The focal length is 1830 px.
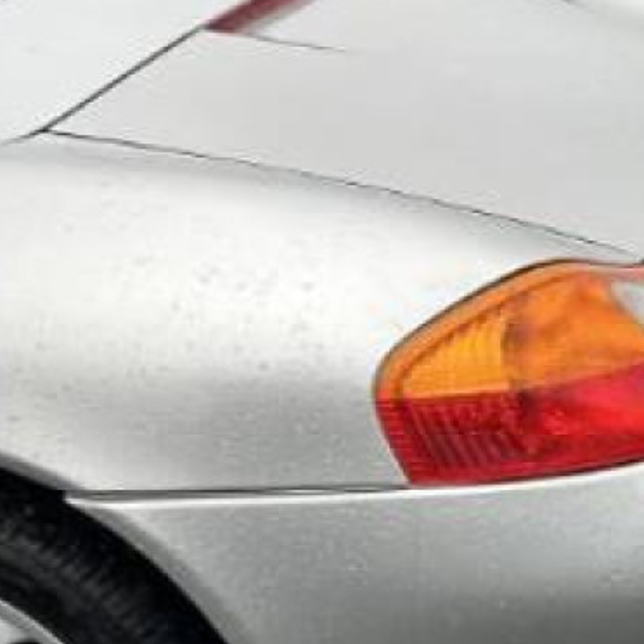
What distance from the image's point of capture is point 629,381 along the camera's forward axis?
185 cm

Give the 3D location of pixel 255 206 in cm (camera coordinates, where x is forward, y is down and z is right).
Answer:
(191, -12, -7)

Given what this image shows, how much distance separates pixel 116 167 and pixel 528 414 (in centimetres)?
53

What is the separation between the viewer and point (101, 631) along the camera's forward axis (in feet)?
6.10

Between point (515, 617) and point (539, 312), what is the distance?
310 millimetres

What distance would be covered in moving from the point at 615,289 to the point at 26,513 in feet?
2.14

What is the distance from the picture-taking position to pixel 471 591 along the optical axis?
1767 millimetres

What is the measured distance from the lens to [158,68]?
229cm

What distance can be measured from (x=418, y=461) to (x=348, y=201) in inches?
12.4

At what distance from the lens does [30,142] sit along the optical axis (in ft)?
6.81

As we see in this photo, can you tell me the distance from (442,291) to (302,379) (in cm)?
17

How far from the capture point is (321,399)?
1.78 m

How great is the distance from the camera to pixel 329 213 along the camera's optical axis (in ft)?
6.27

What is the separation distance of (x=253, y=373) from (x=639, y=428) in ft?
1.27

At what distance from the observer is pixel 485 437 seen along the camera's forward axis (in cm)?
179

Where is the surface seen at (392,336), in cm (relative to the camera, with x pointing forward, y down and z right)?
(179, 1, 7)

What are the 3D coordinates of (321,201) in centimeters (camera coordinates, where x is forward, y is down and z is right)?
(194, -13, 0)

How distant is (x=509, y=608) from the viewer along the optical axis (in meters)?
1.77
